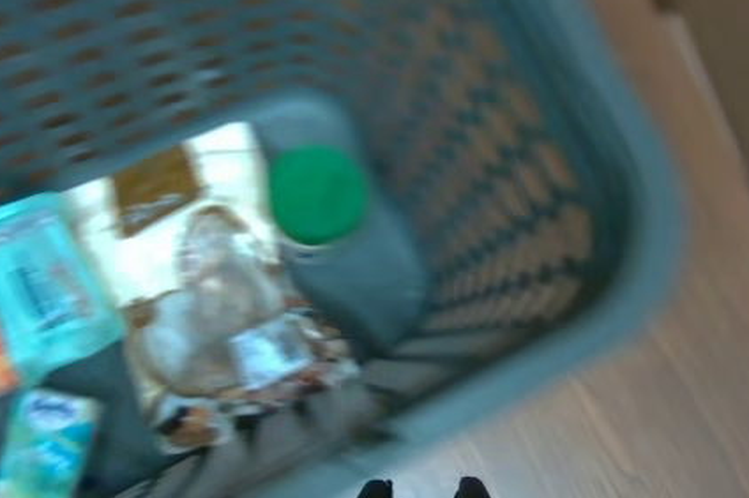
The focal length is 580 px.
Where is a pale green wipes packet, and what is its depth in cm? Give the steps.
Pixel: (57, 316)
Endpoints: (0, 207), (77, 358)
Apparent span = √((77 − 0)² + (358 − 207)²) = 169 px
Physical span ≈ 12.2 cm
Distance from the camera = focal length × physical span / apparent span = 580 × 12.2 / 169 = 41.9 cm
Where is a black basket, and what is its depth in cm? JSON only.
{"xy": [11, 92], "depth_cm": 32.5}
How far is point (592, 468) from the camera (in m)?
0.505
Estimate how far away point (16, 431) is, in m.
0.381
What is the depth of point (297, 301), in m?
0.427
